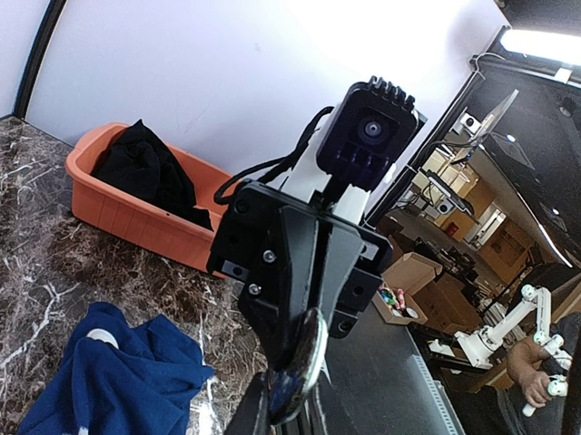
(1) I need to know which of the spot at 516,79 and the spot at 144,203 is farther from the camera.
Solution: The spot at 516,79.
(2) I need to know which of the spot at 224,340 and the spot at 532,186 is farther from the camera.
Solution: The spot at 532,186.
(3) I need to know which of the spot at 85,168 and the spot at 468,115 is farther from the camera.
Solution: The spot at 468,115.
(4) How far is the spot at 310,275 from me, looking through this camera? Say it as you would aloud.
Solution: Thirteen centimetres.
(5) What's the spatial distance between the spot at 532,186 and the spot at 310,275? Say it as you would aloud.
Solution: Six hundred thirty-seven centimetres.
